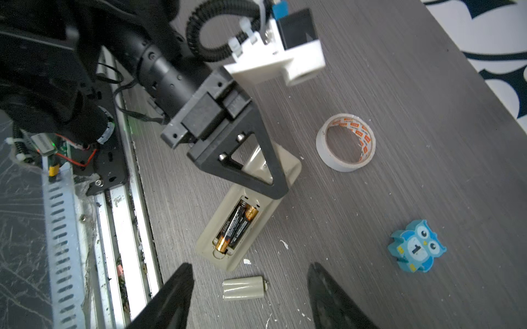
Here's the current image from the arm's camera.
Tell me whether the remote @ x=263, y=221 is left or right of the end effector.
right

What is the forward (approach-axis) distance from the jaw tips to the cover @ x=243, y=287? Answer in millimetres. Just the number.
95

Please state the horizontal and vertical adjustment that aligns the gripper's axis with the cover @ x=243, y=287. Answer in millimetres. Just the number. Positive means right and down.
(-8, 166)

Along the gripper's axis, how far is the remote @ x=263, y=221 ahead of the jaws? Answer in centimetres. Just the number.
7.8

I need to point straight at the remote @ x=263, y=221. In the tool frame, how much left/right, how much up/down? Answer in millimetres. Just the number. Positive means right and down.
(14, 39)

